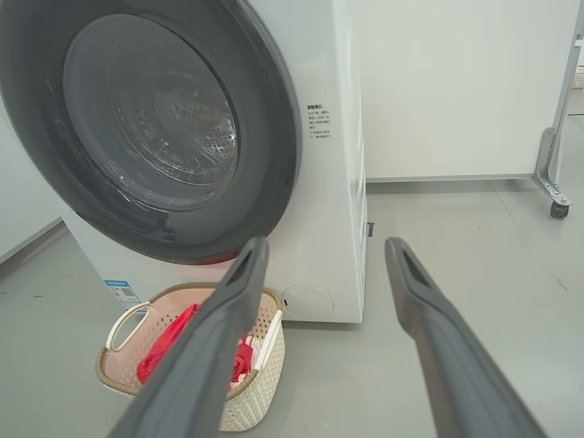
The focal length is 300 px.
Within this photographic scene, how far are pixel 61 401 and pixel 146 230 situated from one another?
43.1 cm

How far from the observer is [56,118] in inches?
19.83

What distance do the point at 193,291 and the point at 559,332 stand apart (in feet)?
2.442

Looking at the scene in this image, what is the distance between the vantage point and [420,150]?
1006mm

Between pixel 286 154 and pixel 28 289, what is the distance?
1.124 metres

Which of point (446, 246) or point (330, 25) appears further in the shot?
point (446, 246)

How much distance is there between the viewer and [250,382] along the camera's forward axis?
0.408m

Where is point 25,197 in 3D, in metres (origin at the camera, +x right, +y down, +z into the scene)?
(-1.053, -0.084, 1.235)

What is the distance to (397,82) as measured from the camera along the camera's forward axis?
920 millimetres

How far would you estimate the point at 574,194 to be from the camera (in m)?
0.932

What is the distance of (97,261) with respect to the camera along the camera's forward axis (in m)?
0.693

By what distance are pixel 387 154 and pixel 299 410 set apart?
0.844m

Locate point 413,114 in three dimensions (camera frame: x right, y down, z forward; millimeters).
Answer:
(389, -334, 951)

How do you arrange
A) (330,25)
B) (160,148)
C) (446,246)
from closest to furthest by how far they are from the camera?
(330,25) < (160,148) < (446,246)

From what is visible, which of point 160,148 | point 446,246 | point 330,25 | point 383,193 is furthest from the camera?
point 383,193

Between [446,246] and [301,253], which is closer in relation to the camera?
[301,253]

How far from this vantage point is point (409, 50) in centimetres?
86.9

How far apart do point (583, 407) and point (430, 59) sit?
2.937 ft

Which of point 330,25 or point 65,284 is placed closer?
point 330,25

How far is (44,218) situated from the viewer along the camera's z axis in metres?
1.305

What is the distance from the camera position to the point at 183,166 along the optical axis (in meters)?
0.533

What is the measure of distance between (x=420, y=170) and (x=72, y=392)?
3.755 ft

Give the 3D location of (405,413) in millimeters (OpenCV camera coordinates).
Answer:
(191, 329, 463)
